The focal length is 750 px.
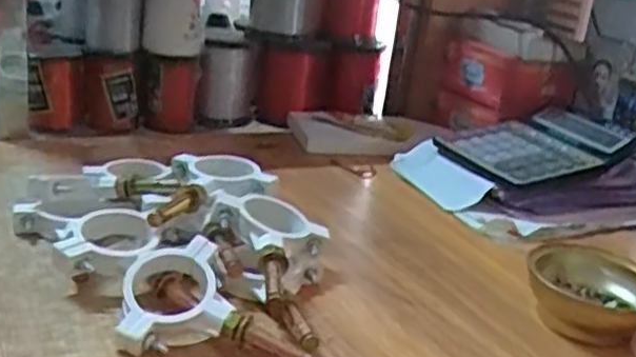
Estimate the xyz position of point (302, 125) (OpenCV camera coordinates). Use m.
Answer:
(-0.018, -0.061, 0.869)

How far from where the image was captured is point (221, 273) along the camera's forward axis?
1.675ft

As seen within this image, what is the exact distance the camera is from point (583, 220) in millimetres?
747

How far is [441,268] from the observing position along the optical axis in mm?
612

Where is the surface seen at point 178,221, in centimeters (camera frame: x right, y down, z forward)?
(-10.2, 3.2, 54.7)

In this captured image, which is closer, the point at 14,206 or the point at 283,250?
the point at 283,250

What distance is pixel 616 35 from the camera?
857 millimetres

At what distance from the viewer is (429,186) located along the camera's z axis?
764 millimetres

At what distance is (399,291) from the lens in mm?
564

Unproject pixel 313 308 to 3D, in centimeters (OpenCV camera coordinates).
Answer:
(-0.3, 9.2, 53.1)

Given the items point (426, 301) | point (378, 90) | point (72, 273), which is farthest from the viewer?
point (378, 90)

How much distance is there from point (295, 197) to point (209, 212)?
0.595 ft

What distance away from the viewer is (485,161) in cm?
74.4

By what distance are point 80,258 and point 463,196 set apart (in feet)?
1.27

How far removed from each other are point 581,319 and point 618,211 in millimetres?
277

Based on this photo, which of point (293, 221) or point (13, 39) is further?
point (13, 39)

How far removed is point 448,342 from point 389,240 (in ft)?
0.51

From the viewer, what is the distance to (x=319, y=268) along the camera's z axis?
1.840ft

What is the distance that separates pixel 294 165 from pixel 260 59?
18.4cm

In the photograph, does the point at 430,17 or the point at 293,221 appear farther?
the point at 430,17

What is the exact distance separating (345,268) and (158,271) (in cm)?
16.6

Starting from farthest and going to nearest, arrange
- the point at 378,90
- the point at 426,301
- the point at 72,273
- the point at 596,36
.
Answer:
the point at 378,90 → the point at 596,36 → the point at 426,301 → the point at 72,273

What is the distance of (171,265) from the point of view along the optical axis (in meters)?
0.49
